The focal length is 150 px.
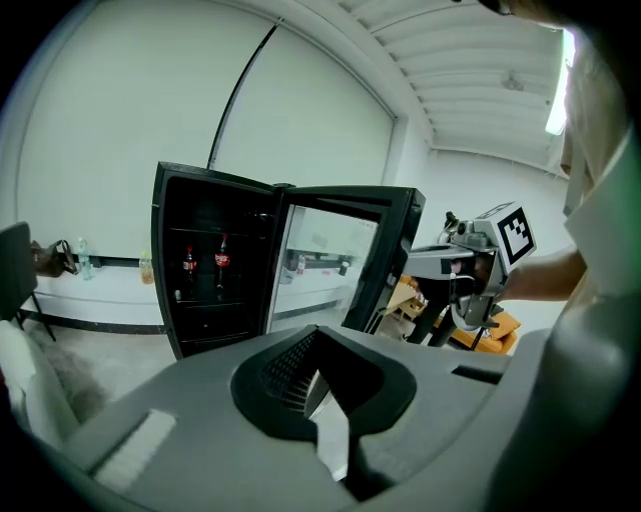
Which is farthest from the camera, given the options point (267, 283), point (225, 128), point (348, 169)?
point (348, 169)

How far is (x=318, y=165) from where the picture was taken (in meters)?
1.201

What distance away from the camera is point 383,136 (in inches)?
58.37

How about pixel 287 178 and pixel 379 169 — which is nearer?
pixel 287 178

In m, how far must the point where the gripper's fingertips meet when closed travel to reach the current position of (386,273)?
0.084

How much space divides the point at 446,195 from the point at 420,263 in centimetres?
275.0

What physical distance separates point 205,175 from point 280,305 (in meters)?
0.465

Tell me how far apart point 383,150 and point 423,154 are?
37.50 inches

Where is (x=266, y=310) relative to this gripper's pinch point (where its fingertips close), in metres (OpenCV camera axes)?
(-0.196, 0.154, 0.399)

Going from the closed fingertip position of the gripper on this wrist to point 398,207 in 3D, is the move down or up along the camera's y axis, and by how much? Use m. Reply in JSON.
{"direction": "up", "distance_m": 0.102}

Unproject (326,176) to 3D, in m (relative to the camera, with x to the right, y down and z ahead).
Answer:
(0.063, -0.698, 1.283)

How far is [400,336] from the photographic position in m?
1.424

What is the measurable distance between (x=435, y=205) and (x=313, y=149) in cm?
214.2

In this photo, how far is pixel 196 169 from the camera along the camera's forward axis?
28.1 centimetres

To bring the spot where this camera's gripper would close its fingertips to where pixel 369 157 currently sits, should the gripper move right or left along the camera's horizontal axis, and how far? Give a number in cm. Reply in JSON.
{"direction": "right", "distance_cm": 55.1}

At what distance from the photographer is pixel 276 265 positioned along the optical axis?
47.6 cm

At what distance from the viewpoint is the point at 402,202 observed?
14.2cm

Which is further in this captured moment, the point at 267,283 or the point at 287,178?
the point at 287,178

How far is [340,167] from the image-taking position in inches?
52.26

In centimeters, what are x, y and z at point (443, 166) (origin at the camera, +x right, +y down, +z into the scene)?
(207.2, -145.4, 189.5)

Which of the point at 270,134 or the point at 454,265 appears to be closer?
the point at 454,265

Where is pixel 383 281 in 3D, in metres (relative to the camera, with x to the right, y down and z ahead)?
(0.070, 0.031, 0.156)

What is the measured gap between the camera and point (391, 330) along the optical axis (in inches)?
59.26

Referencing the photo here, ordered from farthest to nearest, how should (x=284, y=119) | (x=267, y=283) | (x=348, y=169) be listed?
(x=348, y=169)
(x=284, y=119)
(x=267, y=283)

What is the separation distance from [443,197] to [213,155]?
293.6 cm

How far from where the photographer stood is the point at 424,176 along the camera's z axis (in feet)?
6.763

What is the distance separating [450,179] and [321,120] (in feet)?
7.371
